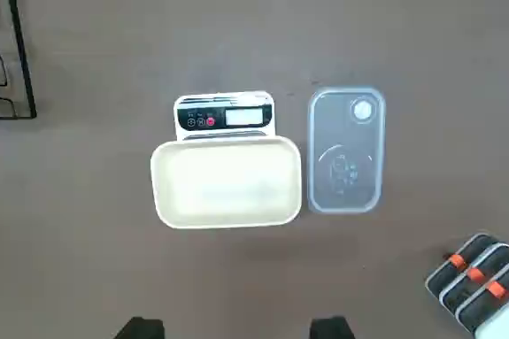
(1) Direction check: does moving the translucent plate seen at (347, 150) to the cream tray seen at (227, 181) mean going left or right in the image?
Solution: Left
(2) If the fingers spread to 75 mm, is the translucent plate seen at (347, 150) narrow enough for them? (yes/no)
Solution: No
